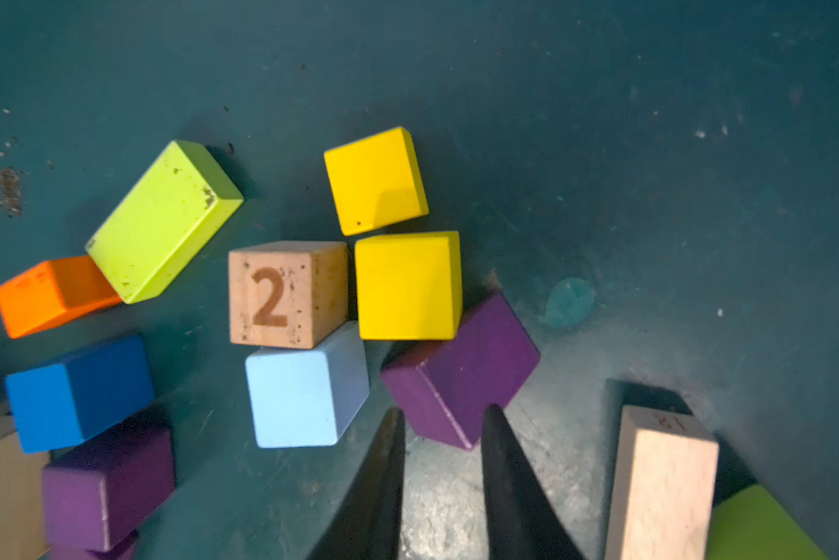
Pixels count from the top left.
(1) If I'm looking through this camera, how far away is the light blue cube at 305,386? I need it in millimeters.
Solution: About 115 mm.
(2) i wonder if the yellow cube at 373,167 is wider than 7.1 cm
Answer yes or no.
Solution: No.
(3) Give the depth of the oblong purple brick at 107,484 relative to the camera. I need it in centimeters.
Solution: About 13.5 cm.
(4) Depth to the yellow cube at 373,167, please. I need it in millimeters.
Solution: About 123 mm.
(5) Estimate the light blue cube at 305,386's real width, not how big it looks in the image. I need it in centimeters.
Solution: About 4.0 cm.
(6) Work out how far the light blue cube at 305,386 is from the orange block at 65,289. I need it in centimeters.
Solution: About 10.0 cm.
